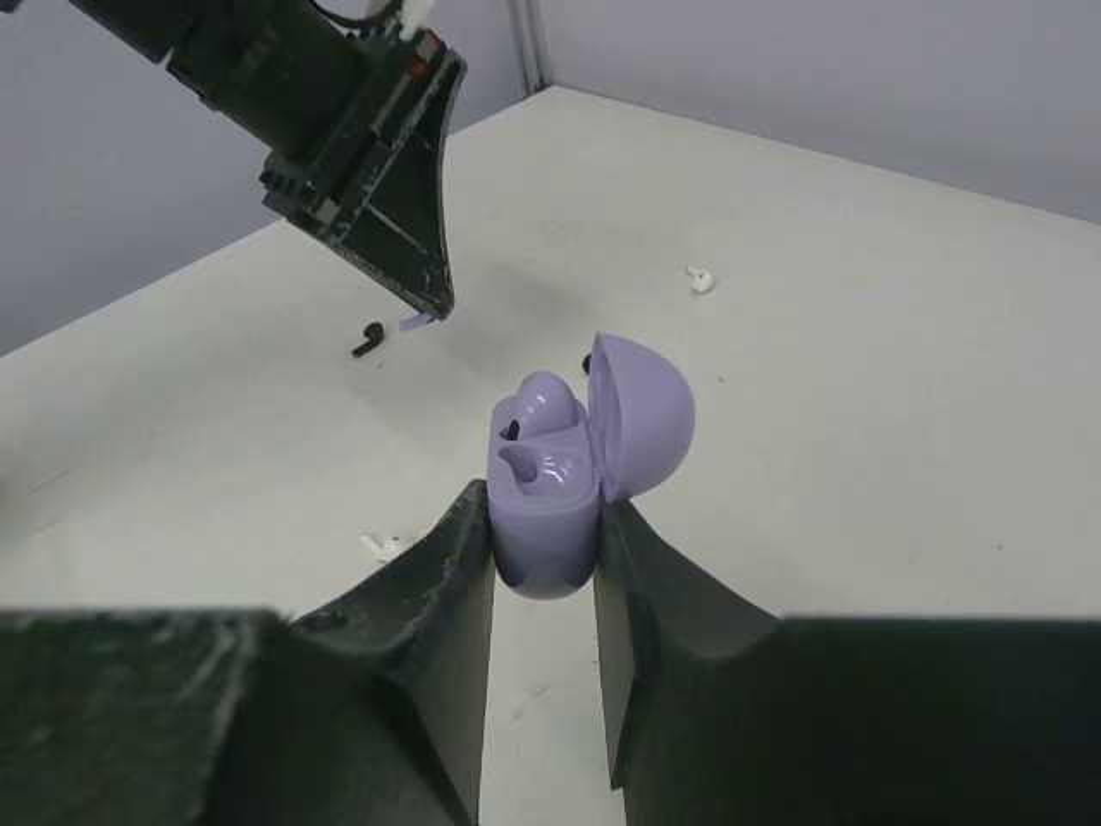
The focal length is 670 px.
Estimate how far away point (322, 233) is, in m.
0.28
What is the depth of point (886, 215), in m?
0.51
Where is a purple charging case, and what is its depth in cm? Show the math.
Position in the image: (621, 448)
Edge pixels: (494, 552), (654, 352)
Size in the image = √((654 − 494)² + (552 − 352)²) = 256 px
Physical size ≈ 4.7 cm
Distance = focal length × physical size / size in the image = 670 × 4.7 / 256 = 12.3 cm
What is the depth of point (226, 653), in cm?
3.3
